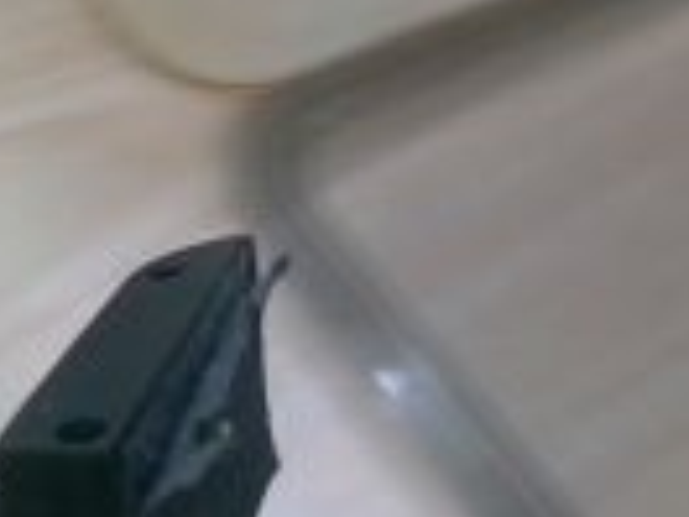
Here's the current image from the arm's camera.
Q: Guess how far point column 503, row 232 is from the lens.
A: Its depth is about 0.23 metres.
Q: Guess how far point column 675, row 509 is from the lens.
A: Its depth is about 0.20 metres.
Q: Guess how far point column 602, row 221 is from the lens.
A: Its depth is about 0.24 metres.
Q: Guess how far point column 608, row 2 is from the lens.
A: Its depth is about 0.28 metres.
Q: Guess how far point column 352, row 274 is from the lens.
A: Its depth is about 0.22 metres.
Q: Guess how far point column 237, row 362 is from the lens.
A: Its depth is about 0.09 metres.
